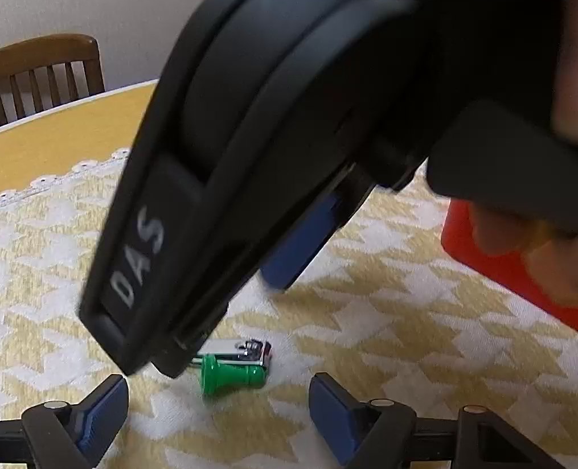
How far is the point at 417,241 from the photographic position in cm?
24.4

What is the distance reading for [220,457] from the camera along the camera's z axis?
13.9 centimetres

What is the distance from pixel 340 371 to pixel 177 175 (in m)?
0.13

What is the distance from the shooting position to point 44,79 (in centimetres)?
88.0

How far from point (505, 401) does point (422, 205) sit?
0.477 ft

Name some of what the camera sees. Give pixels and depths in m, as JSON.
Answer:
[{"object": "clipper", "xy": [250, 350], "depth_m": 0.170}]

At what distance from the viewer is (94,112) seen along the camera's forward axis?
0.41m

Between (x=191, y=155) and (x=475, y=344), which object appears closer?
(x=191, y=155)

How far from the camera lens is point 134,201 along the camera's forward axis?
0.229 feet

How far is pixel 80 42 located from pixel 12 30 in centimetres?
24.3

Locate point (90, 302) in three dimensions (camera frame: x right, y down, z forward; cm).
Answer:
(-4.5, 1.5, 9.0)

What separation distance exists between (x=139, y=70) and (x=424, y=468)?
1.19 metres

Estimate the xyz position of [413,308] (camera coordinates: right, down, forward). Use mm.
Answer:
(62, 35, 202)

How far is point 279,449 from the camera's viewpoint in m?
0.14

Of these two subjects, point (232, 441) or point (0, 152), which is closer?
point (232, 441)

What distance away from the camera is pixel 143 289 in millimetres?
78

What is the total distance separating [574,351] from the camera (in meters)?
0.18

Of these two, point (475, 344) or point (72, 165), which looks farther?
point (72, 165)
